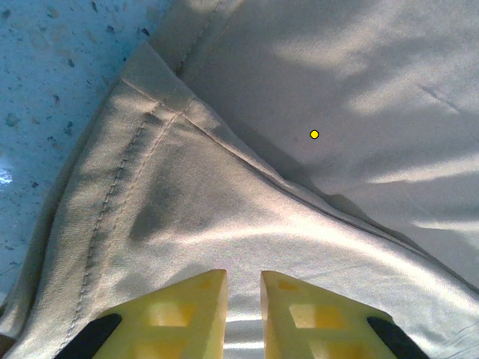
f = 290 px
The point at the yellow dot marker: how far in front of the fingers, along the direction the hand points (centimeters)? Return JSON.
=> {"value_cm": 4}
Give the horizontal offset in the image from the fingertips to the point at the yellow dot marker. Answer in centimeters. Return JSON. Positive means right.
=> {"right_cm": 3}
